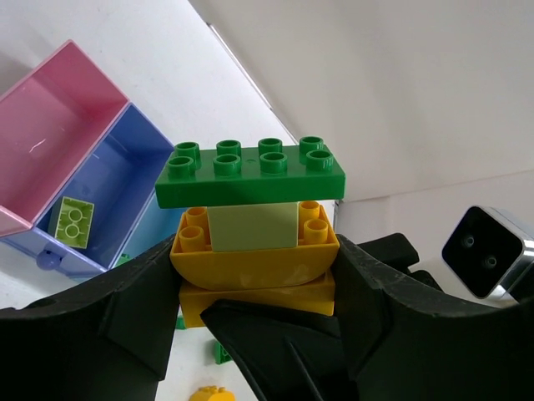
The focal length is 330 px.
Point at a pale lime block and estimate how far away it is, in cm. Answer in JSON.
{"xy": [253, 227], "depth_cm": 11.8}
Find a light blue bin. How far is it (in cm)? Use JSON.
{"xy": [153, 222], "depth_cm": 42.7}
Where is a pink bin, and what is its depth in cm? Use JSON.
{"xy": [50, 100], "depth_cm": 34.2}
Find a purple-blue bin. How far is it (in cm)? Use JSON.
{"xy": [125, 167], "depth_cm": 40.5}
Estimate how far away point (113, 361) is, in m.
0.081
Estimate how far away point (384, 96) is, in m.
0.700
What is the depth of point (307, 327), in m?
0.135
